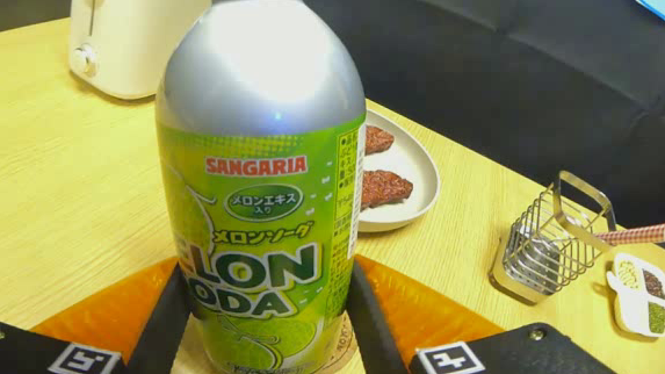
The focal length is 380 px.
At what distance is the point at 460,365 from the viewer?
3.13 inches

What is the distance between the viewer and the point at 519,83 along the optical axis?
1.767ft

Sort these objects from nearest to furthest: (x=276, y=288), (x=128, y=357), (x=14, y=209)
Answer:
(x=128, y=357) < (x=276, y=288) < (x=14, y=209)

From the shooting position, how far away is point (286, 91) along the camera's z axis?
86 mm

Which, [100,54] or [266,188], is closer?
[266,188]

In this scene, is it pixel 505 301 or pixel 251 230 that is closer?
pixel 251 230

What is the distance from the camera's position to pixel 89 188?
0.872ft

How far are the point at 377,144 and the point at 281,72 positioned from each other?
0.31 meters

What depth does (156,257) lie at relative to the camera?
9.57 inches

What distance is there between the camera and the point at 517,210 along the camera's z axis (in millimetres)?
392

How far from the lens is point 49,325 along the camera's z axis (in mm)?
83

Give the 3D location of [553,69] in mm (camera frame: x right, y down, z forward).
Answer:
(360, -187, 505)

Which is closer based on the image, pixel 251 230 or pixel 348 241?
pixel 251 230

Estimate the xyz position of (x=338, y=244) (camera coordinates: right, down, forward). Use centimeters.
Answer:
(0.2, 2.0, 11.7)

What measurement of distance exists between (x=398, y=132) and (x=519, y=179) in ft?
0.59

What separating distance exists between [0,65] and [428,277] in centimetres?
59.7

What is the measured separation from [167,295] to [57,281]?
6.00 inches

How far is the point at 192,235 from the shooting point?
10.4 centimetres

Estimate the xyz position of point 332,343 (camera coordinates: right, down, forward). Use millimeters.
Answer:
(3, 77, 150)

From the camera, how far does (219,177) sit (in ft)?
0.30

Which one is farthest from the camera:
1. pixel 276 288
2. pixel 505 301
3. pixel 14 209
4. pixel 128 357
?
pixel 505 301

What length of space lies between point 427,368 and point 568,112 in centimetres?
60.3

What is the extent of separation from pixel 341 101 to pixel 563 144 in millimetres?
607
